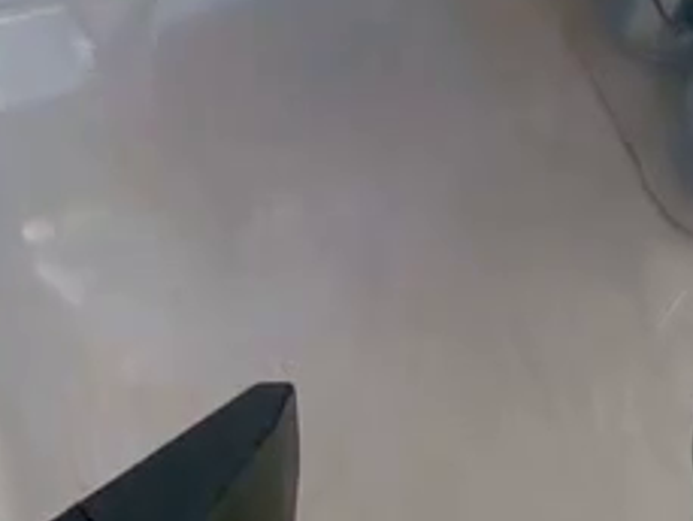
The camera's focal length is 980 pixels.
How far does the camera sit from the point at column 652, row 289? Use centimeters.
About 36.0 cm.
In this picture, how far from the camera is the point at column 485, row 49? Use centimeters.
About 41.5 cm.
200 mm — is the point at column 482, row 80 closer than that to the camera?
No.
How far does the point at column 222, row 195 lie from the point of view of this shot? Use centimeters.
About 36.9 cm.
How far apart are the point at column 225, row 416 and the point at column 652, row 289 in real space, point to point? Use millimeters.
About 292 mm.
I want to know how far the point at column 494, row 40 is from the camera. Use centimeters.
About 41.8 cm.
